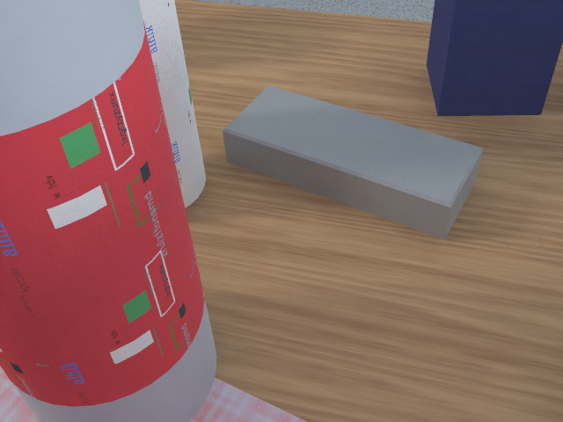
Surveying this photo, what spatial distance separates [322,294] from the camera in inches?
11.27

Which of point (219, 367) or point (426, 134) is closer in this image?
point (219, 367)

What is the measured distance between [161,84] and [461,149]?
0.150m

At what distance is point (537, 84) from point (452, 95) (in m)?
0.047

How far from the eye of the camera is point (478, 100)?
36.6 cm

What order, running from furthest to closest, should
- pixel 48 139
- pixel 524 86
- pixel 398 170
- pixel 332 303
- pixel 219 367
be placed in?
pixel 524 86 → pixel 398 170 → pixel 332 303 → pixel 219 367 → pixel 48 139

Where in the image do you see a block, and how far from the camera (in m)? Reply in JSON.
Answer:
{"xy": [355, 158], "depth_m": 0.315}

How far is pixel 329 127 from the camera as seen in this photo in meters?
0.333

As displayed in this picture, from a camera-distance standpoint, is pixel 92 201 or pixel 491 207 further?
pixel 491 207

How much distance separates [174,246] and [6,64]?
8.3 centimetres

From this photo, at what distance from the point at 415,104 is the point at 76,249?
0.896 feet

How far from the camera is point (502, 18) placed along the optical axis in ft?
1.080

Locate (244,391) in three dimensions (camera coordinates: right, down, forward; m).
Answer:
(-0.015, 0.072, 0.253)

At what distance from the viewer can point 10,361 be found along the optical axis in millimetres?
195

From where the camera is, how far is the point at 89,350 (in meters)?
0.187

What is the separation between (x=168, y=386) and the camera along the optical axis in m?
0.221

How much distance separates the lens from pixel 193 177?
31.9cm

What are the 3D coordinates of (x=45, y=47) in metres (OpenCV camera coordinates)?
(-0.047, -0.033, 0.125)
